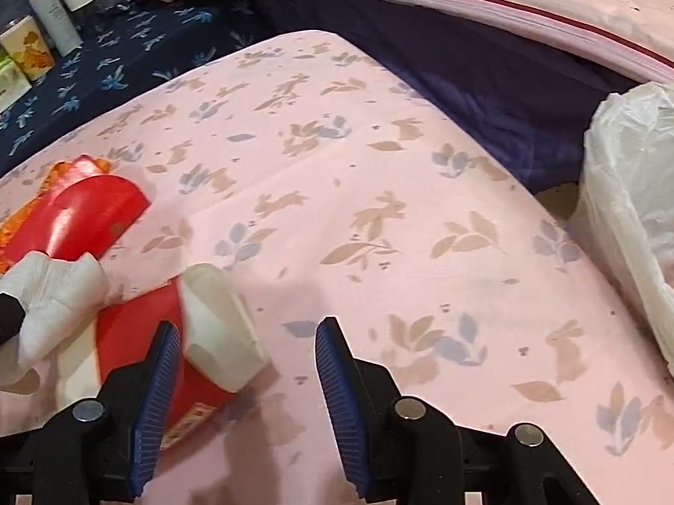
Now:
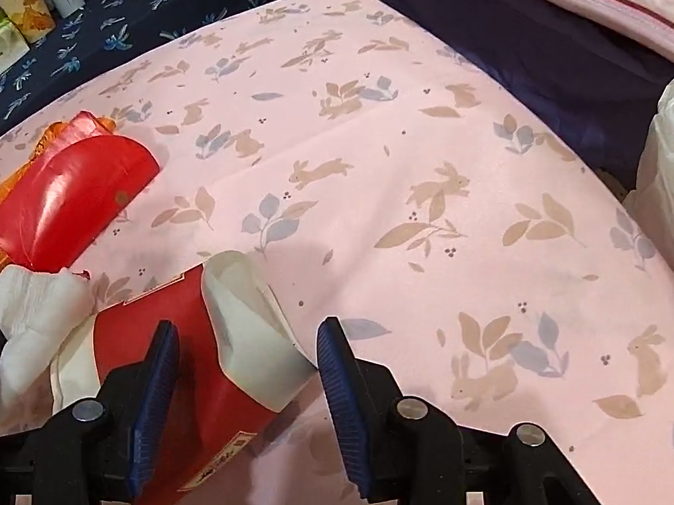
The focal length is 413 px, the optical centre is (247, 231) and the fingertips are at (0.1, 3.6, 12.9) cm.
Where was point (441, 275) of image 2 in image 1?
[375, 284]
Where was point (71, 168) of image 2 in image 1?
[74, 203]
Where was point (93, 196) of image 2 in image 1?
[93, 227]
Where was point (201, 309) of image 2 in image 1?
[174, 312]
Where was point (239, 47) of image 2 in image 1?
[220, 91]
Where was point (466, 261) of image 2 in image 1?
[397, 272]
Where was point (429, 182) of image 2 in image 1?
[370, 209]
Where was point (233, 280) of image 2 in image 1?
[205, 290]
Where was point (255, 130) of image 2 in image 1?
[229, 169]
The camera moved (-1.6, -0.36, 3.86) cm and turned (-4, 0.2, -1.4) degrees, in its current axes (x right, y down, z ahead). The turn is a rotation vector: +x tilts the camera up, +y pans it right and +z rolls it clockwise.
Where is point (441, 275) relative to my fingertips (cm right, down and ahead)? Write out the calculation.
Same point in image 1: (375, 284)
Lens distortion: too large to triangulate
Depth ≈ 14.0 cm
Right of the camera ≈ 7.2 cm
Down from the camera ≈ 1.6 cm
Offset = (right, down, depth) - fingertips = (7.2, 1.6, 14.0) - (0.1, 3.6, 12.9) = (7.1, -2.0, 1.1) cm
Between the fingers? no
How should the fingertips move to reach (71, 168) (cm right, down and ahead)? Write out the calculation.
Same point in image 1: (74, 203)
Lens distortion: too large to triangulate
Depth ≈ 20.4 cm
Right of the camera ≈ -9.4 cm
Down from the camera ≈ -3.4 cm
Offset = (right, down, depth) - fingertips = (-9.4, -3.4, 20.4) - (0.1, 3.6, 12.9) = (-9.5, -7.0, 7.5) cm
Between the fingers? no
